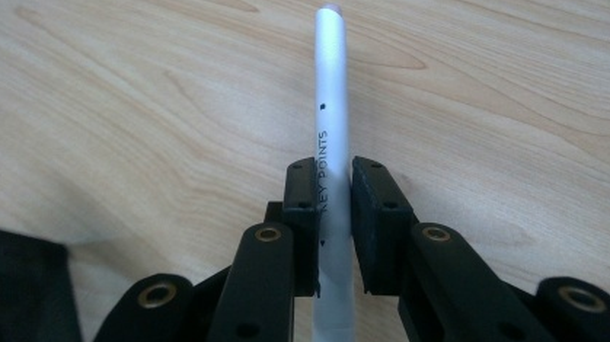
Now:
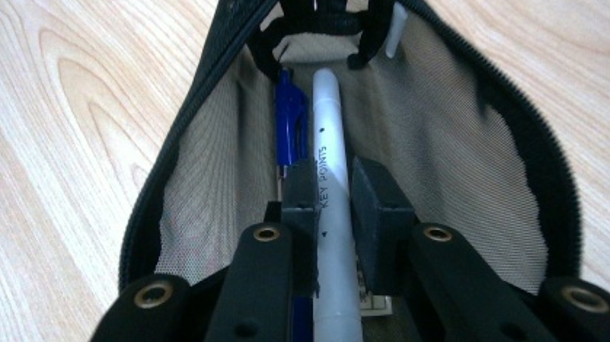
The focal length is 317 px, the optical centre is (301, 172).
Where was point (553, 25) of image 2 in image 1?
[262, 134]
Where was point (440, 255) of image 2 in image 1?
on the gripper
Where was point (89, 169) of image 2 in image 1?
out of view
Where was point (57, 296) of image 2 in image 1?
out of view
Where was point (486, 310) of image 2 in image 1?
on the gripper
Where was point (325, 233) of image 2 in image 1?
moved
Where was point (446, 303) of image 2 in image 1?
on the gripper
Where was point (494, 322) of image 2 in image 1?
on the gripper
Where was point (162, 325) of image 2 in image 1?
on the gripper
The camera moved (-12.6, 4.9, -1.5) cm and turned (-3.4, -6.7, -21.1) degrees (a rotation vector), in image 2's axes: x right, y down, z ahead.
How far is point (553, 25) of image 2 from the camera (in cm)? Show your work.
Match in image 1: (262, 134)
Lens distortion: small
With the camera's turn undone = (262, 134) rotated by (3.4, 6.7, 21.1) degrees = (318, 111)
Parallax in x = 318 - 553 = -235 px
Pixels from centre = 318 - 301 = 17 px
Depth = (focal length * move right - pixels from centre * move ahead) / parallax = (317 * (-12.6) - 17 * (-1.5)) / (-235) = (-3994.2 - (-25.5)) / (-235) = -3968.7 / (-235) = 16.9 cm
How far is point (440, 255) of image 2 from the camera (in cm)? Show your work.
Match in image 1: it moves with the camera, so can't triangulate
Depth by eye: about 6.5 cm
